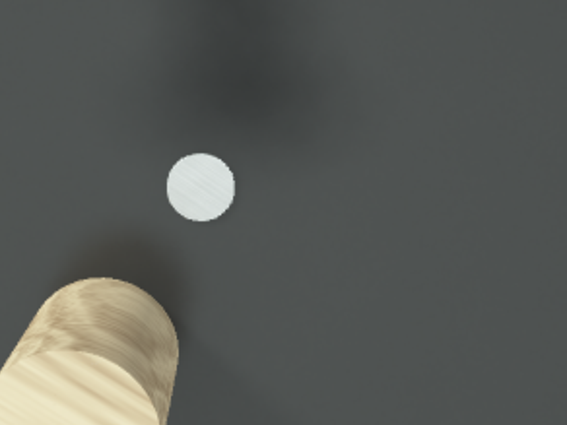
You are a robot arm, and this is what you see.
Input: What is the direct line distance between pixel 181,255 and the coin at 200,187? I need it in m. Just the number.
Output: 0.026
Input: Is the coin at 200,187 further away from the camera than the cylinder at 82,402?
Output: Yep.
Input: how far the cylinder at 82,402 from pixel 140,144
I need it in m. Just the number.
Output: 0.104
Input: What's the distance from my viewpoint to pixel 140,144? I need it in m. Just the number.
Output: 0.386
